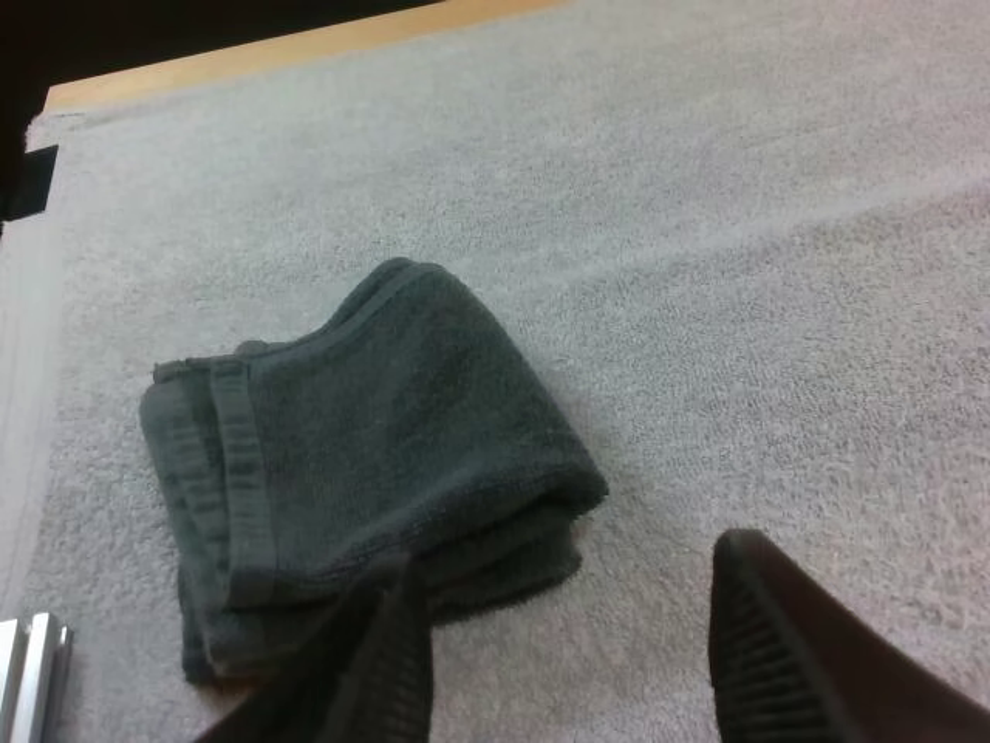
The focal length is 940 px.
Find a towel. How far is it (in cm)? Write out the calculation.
Position in the image: (399, 429)
Endpoints: (169, 514), (552, 400)
Size in pixels = sqrt((552 - 169)^2 + (514 - 400)^2) = 400 px
Physical size: about 14.4 cm
Distance from the camera = focal length * physical size / size in pixels = 940 * 14.4 / 400 = 33.8 cm
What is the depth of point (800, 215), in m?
0.464
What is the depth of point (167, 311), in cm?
48.0
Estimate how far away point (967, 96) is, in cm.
50.7
